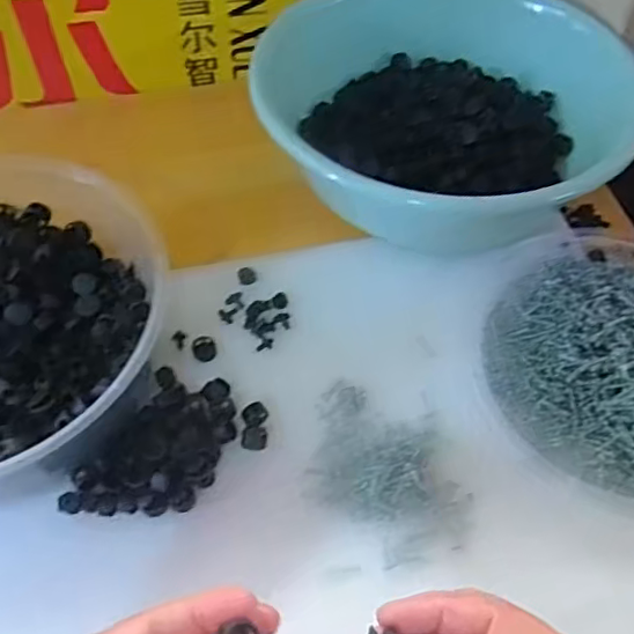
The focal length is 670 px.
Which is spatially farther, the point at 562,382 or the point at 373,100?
the point at 373,100

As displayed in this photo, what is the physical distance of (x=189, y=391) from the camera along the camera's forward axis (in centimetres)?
47.6

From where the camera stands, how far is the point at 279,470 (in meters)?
0.444

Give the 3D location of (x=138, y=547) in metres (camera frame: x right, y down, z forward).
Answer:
(-0.114, 0.147, 0.424)

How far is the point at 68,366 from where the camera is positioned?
0.440m

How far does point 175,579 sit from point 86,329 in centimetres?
17.9

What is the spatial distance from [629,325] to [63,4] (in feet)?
1.798

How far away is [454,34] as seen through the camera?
2.142 feet

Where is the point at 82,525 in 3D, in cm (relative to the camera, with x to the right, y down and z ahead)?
(-15.0, 13.4, 42.7)

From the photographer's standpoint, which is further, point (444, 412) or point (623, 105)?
point (623, 105)

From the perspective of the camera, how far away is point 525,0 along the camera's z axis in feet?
1.918

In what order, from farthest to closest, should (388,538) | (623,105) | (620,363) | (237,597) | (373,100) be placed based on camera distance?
(373,100) → (623,105) → (620,363) → (388,538) → (237,597)

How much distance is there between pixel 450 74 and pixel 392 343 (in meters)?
0.288

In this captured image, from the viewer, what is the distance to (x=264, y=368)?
0.491 m

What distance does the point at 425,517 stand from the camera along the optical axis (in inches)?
16.71

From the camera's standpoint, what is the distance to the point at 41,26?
2.037 feet

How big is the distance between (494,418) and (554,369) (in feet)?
0.190

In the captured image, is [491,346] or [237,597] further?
[491,346]

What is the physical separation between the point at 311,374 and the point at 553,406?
173mm

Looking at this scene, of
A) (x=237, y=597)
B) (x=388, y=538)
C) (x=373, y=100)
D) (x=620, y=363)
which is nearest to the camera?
(x=237, y=597)

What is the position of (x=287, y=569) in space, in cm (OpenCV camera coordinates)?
(-1.8, 15.8, 41.3)

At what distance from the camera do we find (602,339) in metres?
0.477

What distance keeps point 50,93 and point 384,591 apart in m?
0.557
